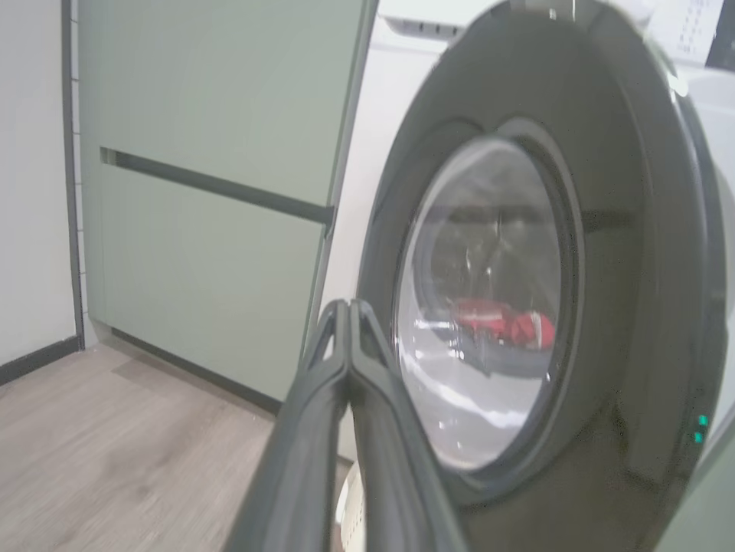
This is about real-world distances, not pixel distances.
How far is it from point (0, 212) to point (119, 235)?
20.8cm

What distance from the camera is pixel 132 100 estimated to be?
716 millimetres

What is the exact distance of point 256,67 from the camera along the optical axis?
0.619 meters

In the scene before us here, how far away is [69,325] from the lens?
90.7 centimetres

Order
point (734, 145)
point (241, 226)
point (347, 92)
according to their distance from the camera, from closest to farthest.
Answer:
point (734, 145), point (347, 92), point (241, 226)

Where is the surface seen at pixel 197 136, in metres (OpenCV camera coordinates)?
(-0.313, -0.258, 0.690)

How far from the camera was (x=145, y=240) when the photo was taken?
801mm

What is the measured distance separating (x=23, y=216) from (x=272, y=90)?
0.587m

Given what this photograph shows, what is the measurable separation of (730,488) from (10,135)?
4.516 ft

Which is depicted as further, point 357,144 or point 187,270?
point 187,270

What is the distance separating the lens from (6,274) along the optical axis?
73.3cm

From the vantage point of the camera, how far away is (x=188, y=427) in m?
0.790

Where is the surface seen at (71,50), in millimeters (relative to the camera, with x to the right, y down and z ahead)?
(-589, -451, 721)

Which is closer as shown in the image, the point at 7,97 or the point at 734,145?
the point at 734,145

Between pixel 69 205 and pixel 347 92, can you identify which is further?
pixel 69 205

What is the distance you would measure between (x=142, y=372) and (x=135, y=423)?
0.612 ft

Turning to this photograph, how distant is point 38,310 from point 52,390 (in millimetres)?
185

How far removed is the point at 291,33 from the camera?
1.921 ft

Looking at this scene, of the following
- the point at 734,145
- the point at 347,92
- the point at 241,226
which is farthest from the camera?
the point at 241,226

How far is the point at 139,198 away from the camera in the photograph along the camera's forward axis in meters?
0.776

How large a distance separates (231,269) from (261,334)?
145 millimetres

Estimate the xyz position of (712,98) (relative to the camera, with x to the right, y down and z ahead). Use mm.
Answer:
(406, -209, 436)

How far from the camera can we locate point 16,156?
27.14 inches
